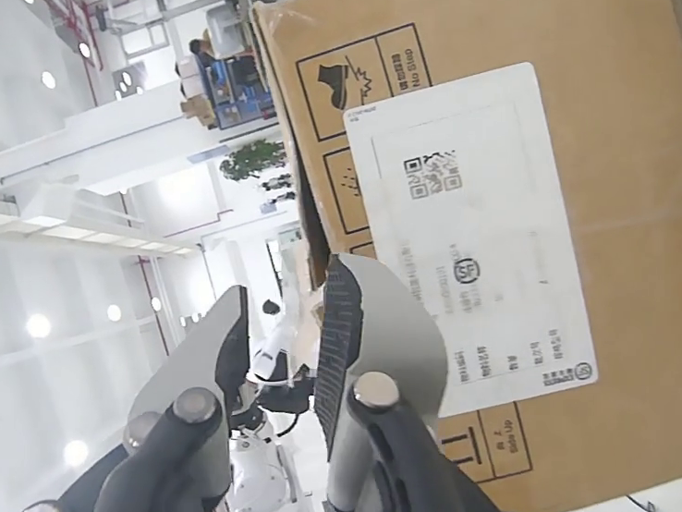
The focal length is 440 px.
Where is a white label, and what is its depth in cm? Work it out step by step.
Location: (455, 164)
Opposite edges: (437, 86), (511, 400)
Size in the image = √((511 - 437)² + (400 - 86)²) = 323 px
Physical size ≈ 12.4 cm
Depth = focal length · physical size / size in the image = 440 · 12.4 / 323 = 16.9 cm
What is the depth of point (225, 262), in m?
7.985
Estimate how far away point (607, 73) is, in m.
0.157
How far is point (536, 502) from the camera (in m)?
0.173
